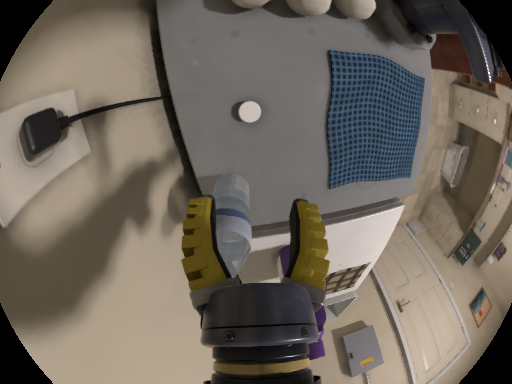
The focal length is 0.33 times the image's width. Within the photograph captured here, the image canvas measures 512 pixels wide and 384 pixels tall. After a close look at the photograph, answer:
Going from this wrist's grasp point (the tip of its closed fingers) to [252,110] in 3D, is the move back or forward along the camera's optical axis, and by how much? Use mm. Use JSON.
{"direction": "forward", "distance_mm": 104}

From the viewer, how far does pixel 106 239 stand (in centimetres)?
11.7

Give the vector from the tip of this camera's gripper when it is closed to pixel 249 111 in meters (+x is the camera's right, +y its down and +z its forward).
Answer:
(-0.008, -0.137, 0.104)

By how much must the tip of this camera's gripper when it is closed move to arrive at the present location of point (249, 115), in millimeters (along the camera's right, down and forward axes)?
(-8, -131, 108)

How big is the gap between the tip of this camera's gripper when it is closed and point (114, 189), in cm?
15.9

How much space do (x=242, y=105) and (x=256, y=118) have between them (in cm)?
2.8

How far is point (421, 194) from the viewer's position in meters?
1.475

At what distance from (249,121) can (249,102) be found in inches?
1.14

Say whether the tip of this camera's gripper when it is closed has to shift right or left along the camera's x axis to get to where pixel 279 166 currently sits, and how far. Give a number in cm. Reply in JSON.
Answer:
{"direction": "right", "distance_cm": 4.3}

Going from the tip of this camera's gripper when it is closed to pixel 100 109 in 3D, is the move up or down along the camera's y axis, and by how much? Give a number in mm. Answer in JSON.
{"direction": "up", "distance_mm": 97}

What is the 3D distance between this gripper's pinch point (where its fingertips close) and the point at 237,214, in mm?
88

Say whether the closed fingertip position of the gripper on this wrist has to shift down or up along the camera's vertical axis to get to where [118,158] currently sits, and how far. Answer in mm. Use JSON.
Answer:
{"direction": "up", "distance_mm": 59}

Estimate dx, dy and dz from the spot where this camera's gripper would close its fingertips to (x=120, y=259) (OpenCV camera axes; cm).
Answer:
(-14.5, 5.3, 0.9)

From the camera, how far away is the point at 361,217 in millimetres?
382

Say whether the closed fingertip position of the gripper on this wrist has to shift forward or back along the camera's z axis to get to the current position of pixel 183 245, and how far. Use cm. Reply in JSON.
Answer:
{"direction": "back", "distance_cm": 4.0}

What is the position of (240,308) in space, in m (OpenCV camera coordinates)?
(-0.005, 0.039, 0.047)

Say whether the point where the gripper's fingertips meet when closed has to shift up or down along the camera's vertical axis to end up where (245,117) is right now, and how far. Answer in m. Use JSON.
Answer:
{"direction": "up", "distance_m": 0.129}

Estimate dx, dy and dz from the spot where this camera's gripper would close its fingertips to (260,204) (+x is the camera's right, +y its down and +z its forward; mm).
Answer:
(10, 5, 216)

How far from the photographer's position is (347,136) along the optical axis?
0.260 metres

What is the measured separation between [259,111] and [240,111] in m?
0.028
